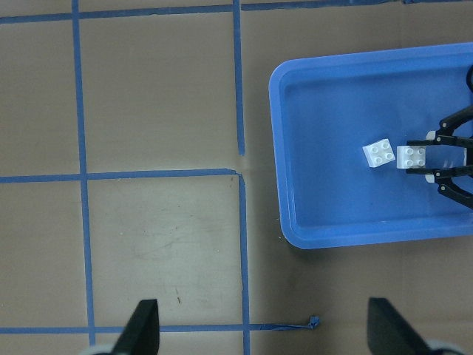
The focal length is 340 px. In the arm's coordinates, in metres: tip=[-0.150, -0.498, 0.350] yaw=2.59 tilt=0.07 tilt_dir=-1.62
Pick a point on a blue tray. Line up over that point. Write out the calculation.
Blue tray: at (337, 103)
Where the gripper would land: (254, 205)
Offset right in the image ≈ 0.124 m
Offset up in the image ≈ 0.150 m
Image right, in the arm's axes = (cos(yaw), sin(yaw)) = (cos(2.59), sin(2.59)) = (-0.852, 0.524)
Image up, in the arm's axes = (-sin(yaw), cos(yaw)) = (-0.524, -0.852)
Move = offset right · image right + offset up · image up = 0.124 · (-0.852, 0.524) + 0.150 · (-0.524, -0.852) = (-0.184, -0.063) m
New position = tip + move = (-0.150, -0.498) + (-0.184, -0.063) = (-0.334, -0.561) m
Distance to move = √((-0.184)² + (-0.063)²) = 0.194 m
Already lined up (within 0.02 m)? 0.194 ≥ 0.02, so no
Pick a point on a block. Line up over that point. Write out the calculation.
Block: at (378, 153)
Where the gripper would land: (254, 205)
Offset right in the image ≈ 0.177 m
Offset up in the image ≈ 0.076 m
Image right, in the arm's axes = (cos(yaw), sin(yaw)) = (cos(2.59), sin(2.59)) = (-0.852, 0.524)
Image up, in the arm's axes = (-sin(yaw), cos(yaw)) = (-0.524, -0.852)
Move = offset right · image right + offset up · image up = 0.177 · (-0.852, 0.524) + 0.076 · (-0.524, -0.852) = (-0.191, 0.028) m
New position = tip + move = (-0.150, -0.498) + (-0.191, 0.028) = (-0.341, -0.470) m
Distance to move = √((-0.191)² + 0.028²) = 0.193 m
Already lined up (within 0.02 m)? 0.193 ≥ 0.02, so no
